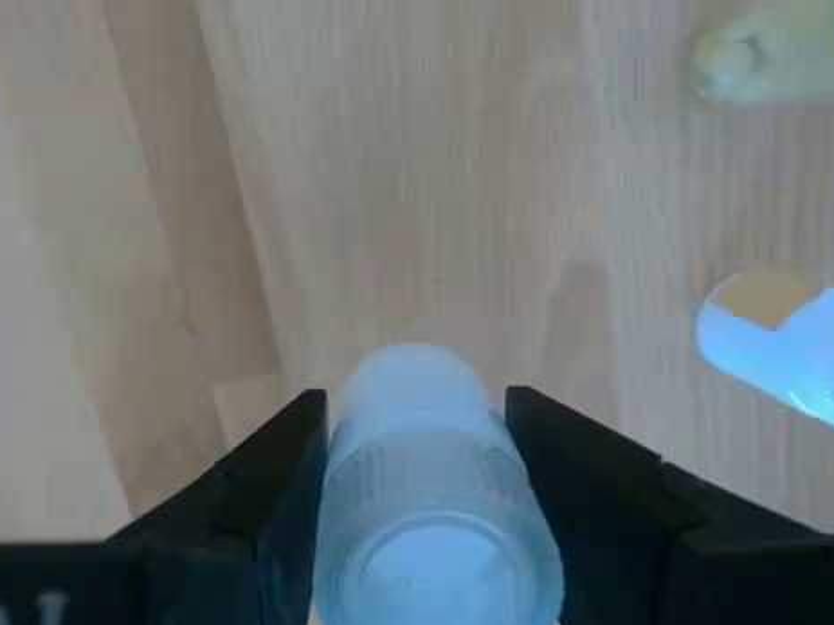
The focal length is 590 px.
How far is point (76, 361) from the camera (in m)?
0.228
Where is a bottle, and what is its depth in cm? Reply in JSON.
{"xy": [436, 557], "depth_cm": 7.0}
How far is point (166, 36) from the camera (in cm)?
20.0
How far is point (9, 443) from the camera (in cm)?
23.5
